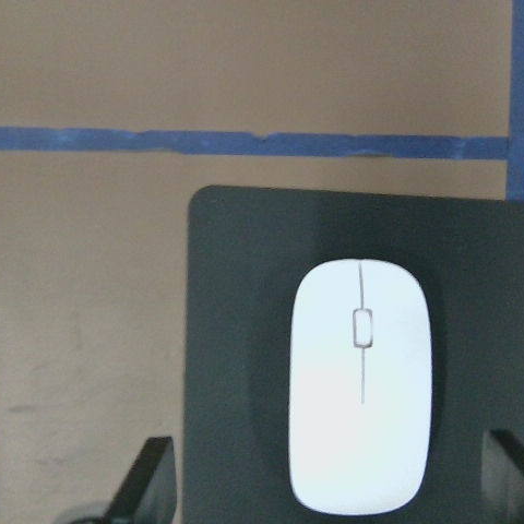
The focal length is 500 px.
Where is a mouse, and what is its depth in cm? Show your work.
Position in the image: (359, 379)
Opposite edges: (289, 386), (431, 386)
Span in the image = 431 - 289 = 142 px
True span ≈ 5.7 cm
Distance from the camera = focal length · true span / span in the image = 500 · 5.7 / 142 = 20.1 cm
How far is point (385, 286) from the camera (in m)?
0.20
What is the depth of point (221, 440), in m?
0.23
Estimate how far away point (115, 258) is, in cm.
21.6
